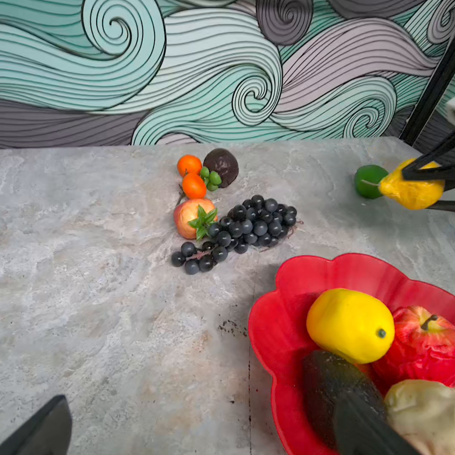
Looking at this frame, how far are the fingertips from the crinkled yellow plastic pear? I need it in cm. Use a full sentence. From the end effector fingertips to the crinkled yellow plastic pear it is 35.3 cm.
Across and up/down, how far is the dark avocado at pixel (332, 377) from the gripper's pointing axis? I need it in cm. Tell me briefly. Go 10.8 cm right and 10.9 cm down.
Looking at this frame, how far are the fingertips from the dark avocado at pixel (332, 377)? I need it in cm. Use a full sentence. From the end effector fingertips to the dark avocado at pixel (332, 377) it is 18.3 cm.
